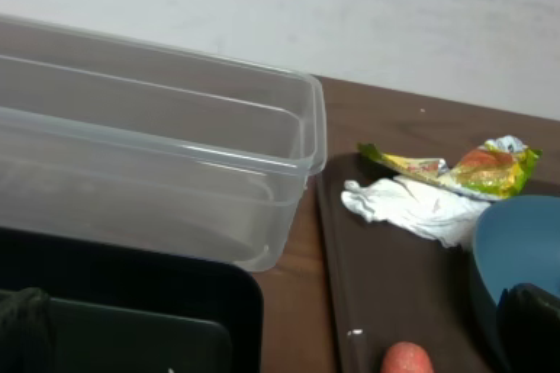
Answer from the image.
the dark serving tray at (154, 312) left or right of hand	left
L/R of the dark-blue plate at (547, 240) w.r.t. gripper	right
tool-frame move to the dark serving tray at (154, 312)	left: 7.2 centimetres, down: 13.6 centimetres, forward: 13.1 centimetres
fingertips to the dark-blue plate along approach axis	22.7 centimetres
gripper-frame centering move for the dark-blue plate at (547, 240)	right: 21.1 centimetres, down: 15.7 centimetres
